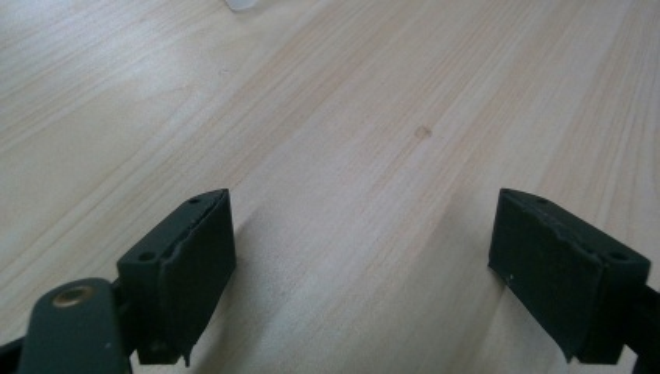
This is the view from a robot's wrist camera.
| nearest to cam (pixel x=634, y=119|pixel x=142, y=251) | pixel x=142, y=251 |
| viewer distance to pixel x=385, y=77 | 5.5 inches |
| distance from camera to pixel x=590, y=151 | 4.8 inches |
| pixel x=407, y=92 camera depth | 5.3 inches |
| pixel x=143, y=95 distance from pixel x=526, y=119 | 5.9 inches |
